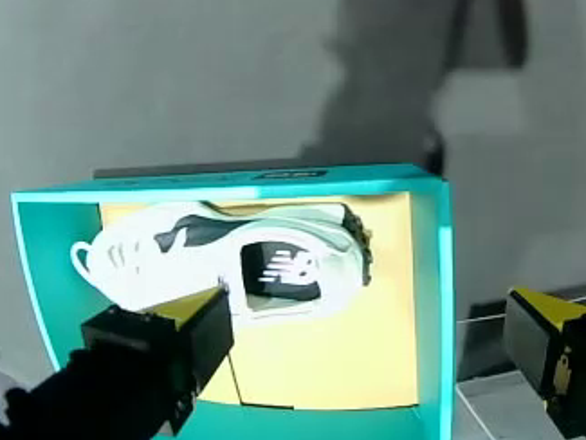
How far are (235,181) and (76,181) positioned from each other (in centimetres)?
27.8

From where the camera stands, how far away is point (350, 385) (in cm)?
40.9

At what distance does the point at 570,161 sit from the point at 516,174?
6.9cm

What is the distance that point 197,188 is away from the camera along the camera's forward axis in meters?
0.255

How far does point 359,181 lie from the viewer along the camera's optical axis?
0.763 feet

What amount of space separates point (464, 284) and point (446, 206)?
0.183 metres

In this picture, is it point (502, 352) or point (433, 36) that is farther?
point (502, 352)

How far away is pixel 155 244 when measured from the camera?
33.3 centimetres

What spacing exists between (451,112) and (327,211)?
15.5cm

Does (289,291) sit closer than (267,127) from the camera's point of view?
Yes

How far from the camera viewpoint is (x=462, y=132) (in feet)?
1.110

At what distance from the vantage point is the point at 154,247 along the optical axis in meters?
0.332

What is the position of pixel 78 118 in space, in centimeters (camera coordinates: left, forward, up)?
(27.6, 41.3, 11.0)

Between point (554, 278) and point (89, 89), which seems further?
point (89, 89)

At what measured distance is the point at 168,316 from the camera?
9.2 cm

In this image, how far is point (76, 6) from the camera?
388 mm

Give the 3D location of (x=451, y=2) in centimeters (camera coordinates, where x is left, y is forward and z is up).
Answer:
(-15.2, 31.3, 21.7)

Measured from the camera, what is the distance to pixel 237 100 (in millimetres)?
372

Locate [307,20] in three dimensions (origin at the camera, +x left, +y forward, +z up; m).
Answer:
(-0.007, 0.343, 0.195)

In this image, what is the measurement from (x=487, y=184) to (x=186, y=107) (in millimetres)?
322

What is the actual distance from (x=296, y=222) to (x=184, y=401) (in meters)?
0.232
